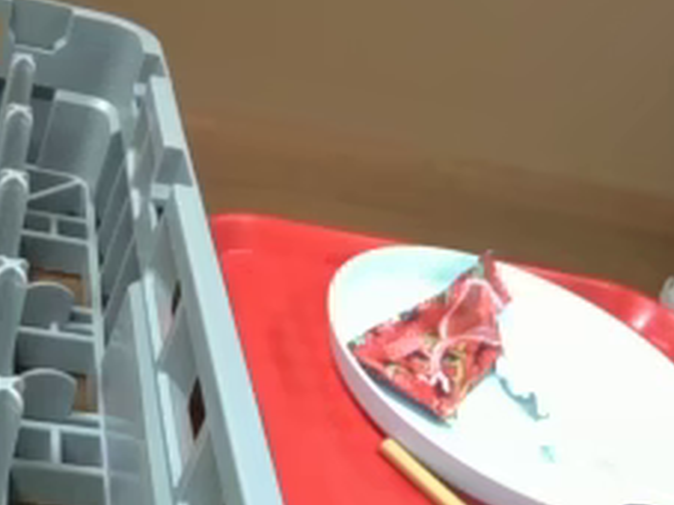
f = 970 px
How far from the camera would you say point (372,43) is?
65.5 cm
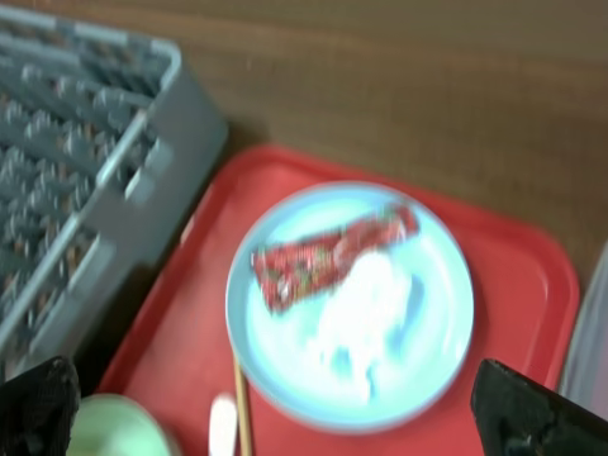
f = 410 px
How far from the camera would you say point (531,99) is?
37.1 cm
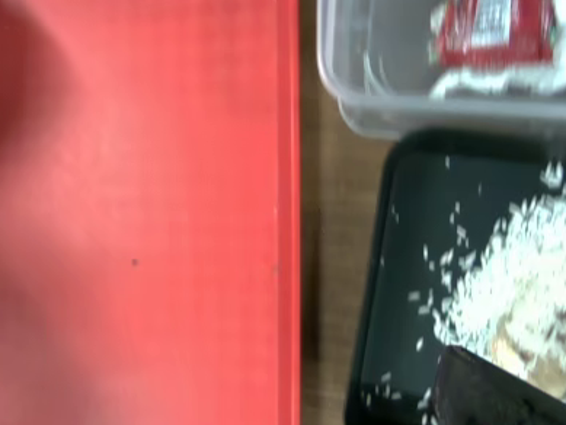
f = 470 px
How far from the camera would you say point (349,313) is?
30.8 cm
